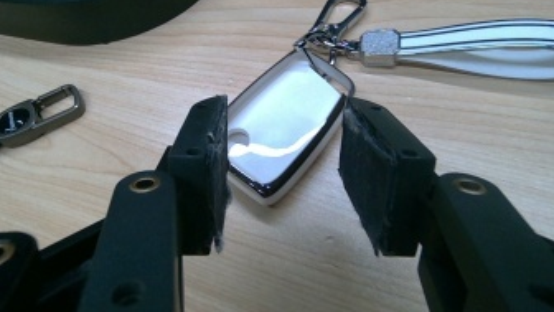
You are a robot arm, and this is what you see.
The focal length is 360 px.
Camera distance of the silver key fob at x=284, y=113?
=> About 5.8 inches.
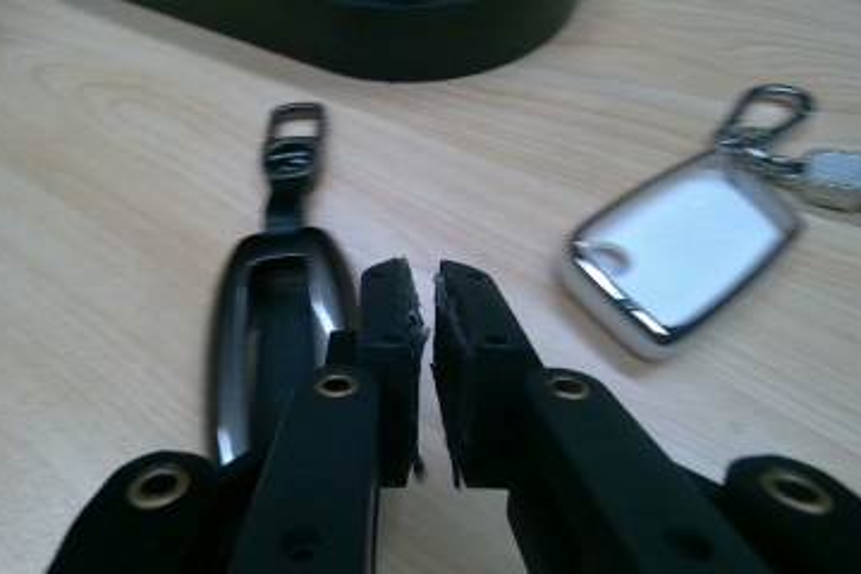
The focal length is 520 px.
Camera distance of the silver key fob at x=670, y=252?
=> About 5.5 inches.
